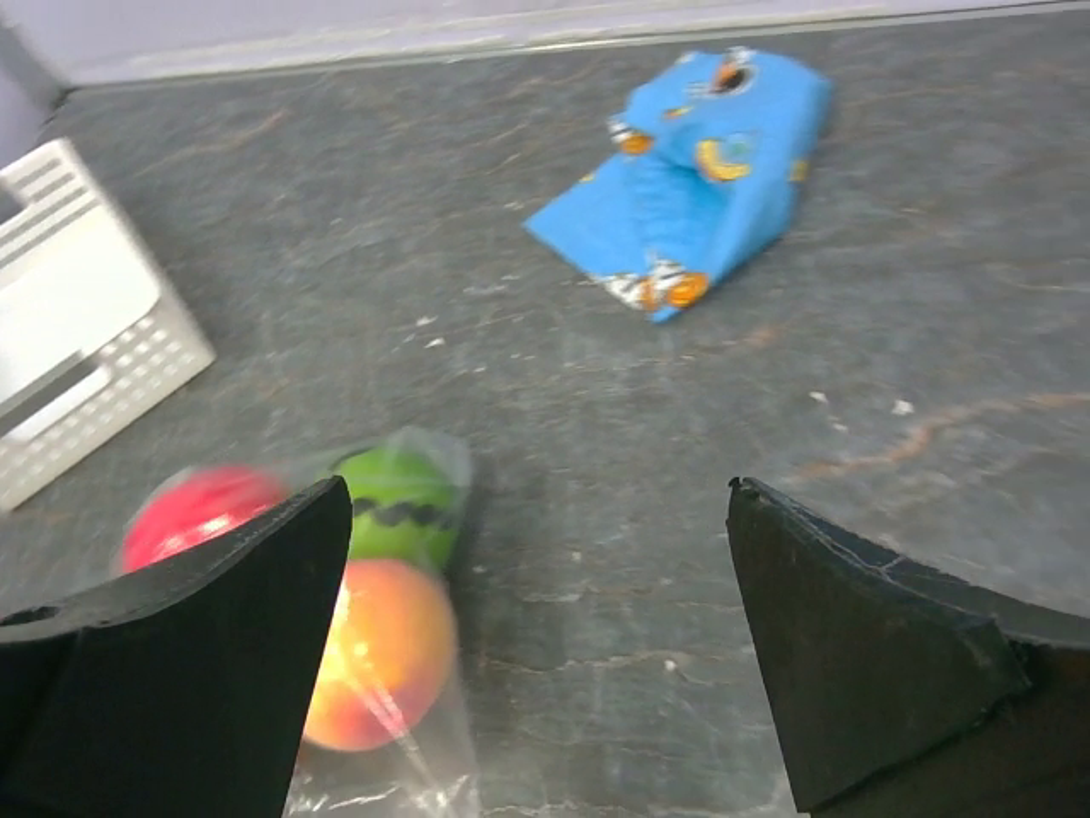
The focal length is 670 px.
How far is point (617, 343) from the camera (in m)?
0.460
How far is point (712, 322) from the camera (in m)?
0.452
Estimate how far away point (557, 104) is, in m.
0.604
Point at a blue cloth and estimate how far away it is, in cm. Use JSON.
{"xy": [694, 203], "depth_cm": 50.1}
